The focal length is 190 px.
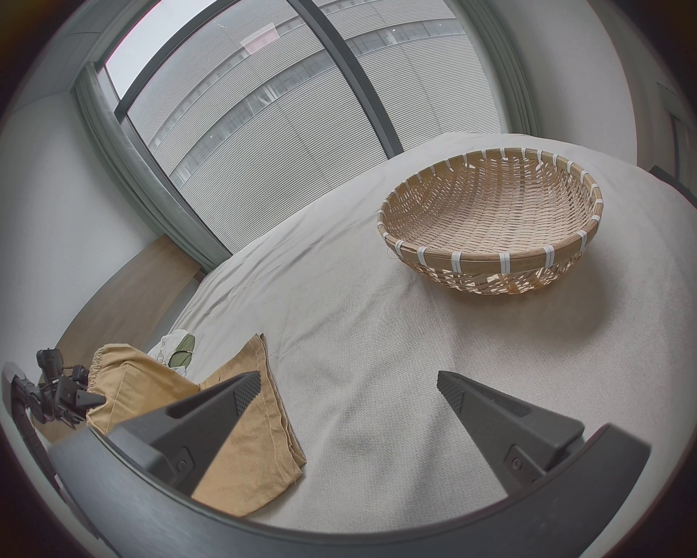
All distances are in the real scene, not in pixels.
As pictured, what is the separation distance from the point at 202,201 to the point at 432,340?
158.5 cm

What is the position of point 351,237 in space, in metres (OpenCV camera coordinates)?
(0.010, -0.100, 0.431)

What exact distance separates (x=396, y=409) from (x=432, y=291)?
0.13 meters

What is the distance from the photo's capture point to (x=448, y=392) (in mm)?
78

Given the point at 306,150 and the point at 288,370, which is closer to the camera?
the point at 288,370

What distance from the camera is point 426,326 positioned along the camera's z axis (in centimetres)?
18.5

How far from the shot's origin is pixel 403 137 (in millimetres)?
928

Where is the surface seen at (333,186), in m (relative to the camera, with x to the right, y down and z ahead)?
(-0.091, -0.603, 1.144)

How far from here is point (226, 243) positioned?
128.9cm

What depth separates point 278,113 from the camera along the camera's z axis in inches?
33.77

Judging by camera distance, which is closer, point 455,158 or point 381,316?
point 381,316

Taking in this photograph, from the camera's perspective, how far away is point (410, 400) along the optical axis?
5.56 inches

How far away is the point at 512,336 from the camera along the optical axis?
0.13 metres

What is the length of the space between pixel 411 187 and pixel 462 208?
0.10 metres

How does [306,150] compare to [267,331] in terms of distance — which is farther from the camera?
[306,150]

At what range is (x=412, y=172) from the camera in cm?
57.0

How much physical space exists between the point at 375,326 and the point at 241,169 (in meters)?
1.32

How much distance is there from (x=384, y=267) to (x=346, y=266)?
0.09m

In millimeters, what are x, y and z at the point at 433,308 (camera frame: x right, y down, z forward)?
(95, 32, 196)

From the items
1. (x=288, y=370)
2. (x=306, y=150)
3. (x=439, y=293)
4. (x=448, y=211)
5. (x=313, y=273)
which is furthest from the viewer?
(x=306, y=150)

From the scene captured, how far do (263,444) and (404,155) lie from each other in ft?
3.84

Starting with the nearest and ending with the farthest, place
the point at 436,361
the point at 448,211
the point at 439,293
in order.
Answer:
the point at 436,361, the point at 439,293, the point at 448,211

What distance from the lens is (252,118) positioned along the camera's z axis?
84.9 cm
